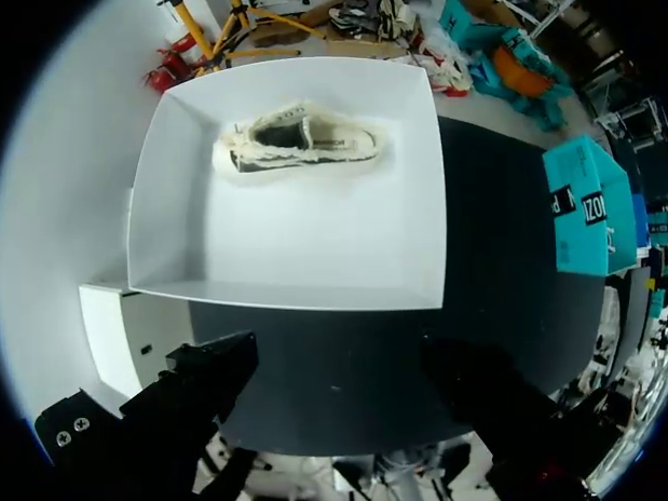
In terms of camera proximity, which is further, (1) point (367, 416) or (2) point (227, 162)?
(1) point (367, 416)

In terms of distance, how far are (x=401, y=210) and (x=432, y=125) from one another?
0.483 ft

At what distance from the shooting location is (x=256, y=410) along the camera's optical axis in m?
0.343

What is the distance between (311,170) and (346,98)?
0.424ft

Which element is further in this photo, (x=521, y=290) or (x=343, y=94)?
(x=521, y=290)

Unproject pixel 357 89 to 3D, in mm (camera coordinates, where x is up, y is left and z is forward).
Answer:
(231, -33, 266)

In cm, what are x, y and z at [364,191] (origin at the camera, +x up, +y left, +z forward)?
(9.1, -4.6, 34.2)

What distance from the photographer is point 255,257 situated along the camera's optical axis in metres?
0.344

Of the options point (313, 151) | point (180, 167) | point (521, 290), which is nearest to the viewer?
point (313, 151)

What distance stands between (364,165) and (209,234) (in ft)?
0.901

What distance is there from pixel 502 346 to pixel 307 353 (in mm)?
385

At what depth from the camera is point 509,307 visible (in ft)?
1.115

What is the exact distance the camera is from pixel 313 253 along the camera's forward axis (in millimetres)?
343

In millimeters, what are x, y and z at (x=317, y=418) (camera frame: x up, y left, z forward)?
(-312, 32, 342)

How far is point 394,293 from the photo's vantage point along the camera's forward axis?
0.294m

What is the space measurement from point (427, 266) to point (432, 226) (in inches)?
1.80

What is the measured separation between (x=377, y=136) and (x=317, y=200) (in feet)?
0.450

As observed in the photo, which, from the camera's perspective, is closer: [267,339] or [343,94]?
[343,94]

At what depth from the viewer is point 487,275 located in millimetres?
342

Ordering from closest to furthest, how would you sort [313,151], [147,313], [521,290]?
[313,151] → [521,290] → [147,313]

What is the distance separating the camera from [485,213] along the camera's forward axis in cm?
34.3

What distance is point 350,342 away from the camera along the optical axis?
1.123 feet

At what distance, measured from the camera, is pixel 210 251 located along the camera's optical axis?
0.344m
